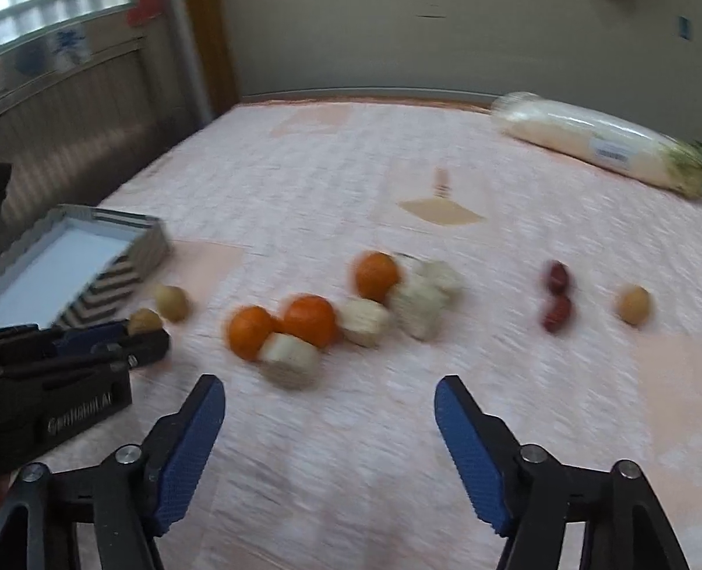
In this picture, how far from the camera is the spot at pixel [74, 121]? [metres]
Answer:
0.424
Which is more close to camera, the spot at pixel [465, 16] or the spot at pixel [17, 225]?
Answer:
spot at pixel [17, 225]
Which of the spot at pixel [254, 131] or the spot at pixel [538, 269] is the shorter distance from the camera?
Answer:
spot at pixel [538, 269]
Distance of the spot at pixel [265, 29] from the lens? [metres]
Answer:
0.648
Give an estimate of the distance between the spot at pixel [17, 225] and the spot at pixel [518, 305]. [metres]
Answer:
0.641
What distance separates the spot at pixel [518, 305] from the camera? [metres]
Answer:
0.219
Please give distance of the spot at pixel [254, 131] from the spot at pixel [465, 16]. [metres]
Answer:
0.473
